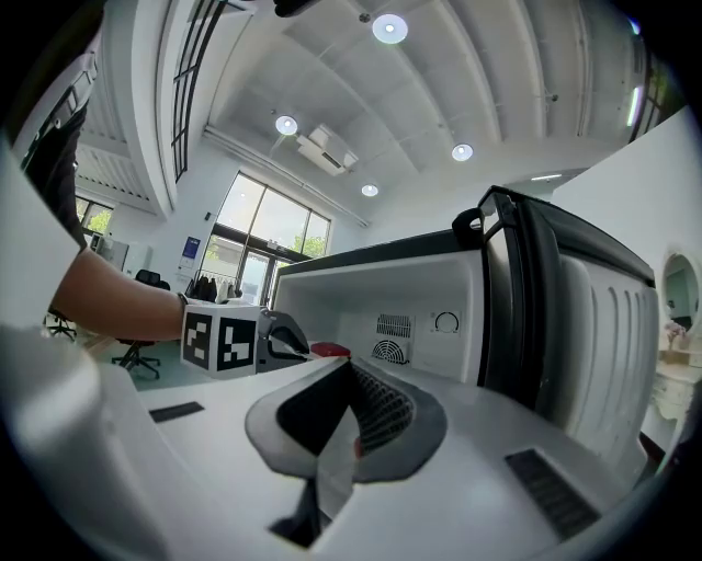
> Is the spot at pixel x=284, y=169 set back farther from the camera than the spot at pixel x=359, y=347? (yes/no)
Yes.
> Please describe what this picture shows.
A wide-angle view from a gripper shows a small white-lined compartment with a dark exterior, a person's arm beside a cube bearing black-and-white markers, and a bright room with a high ceiling and large windows.
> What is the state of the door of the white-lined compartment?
The door is open.
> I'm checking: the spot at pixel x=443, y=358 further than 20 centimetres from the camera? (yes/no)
Yes.
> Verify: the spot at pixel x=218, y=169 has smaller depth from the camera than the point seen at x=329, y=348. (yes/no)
No.
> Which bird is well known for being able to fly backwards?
The hummingbird
